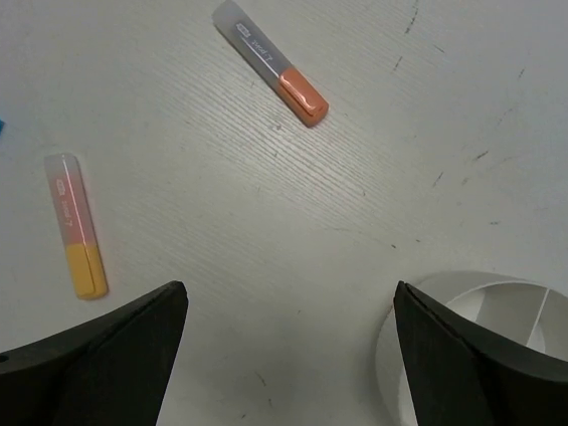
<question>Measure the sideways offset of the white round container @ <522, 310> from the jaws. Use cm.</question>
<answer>right by 15.2 cm</answer>
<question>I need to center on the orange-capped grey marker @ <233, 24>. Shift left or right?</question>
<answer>left</answer>
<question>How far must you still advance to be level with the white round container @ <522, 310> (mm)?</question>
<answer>53 mm</answer>
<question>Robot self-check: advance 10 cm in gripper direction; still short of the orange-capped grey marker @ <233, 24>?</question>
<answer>yes</answer>
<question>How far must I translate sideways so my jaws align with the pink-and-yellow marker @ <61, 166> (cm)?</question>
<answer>left by 19.0 cm</answer>
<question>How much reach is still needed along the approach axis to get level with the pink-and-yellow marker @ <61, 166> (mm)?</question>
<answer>163 mm</answer>
